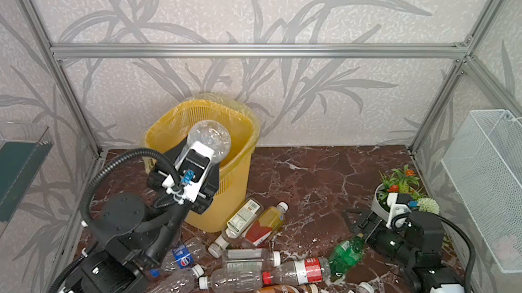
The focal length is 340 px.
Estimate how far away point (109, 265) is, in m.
0.451
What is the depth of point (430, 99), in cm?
111.7
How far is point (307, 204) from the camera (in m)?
1.078
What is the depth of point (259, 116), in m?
1.169
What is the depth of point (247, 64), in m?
1.019
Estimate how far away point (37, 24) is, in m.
0.880
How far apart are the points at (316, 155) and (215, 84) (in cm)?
44.3
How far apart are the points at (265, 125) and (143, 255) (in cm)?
84.3
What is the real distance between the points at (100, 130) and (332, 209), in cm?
85.2
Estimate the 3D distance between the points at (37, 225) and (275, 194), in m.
0.706
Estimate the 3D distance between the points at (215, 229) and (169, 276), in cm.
19.0
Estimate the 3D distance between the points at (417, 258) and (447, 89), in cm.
66.5
